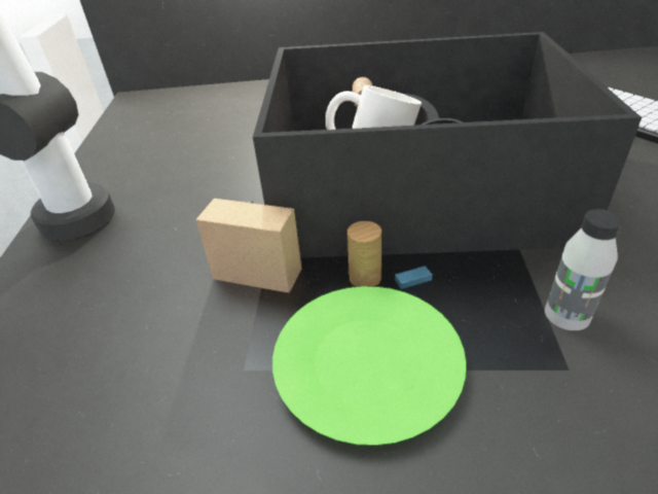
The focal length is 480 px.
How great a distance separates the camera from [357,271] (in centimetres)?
54.5

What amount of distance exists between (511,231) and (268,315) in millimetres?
308

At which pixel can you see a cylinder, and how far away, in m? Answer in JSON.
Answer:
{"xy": [364, 253], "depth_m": 0.525}

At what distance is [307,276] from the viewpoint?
22.92 inches

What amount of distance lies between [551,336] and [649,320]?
10.7cm

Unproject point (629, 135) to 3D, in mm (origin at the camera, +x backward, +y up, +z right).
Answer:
(-497, 116, 314)

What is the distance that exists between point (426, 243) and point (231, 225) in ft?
0.78

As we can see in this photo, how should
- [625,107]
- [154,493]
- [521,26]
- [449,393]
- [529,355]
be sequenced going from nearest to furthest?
[154,493], [449,393], [529,355], [625,107], [521,26]

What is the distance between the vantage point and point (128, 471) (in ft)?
1.34

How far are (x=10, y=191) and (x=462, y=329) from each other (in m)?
2.64

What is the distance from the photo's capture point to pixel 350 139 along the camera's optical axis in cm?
50.4

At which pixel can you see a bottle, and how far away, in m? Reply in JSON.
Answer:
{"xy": [584, 271], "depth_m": 0.446}

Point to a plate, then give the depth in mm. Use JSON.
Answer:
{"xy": [369, 365], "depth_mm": 471}

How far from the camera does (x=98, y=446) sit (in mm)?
427

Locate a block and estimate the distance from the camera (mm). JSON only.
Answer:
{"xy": [412, 277], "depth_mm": 554}

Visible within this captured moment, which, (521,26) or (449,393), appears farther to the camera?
(521,26)

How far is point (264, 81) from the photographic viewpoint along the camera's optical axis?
109.8 centimetres

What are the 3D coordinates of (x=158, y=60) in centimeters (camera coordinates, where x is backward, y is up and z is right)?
(-106.4, 41.6, -38.0)

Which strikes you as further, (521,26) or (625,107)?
(521,26)

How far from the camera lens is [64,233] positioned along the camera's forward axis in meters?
0.66

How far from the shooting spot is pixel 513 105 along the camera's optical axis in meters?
0.78
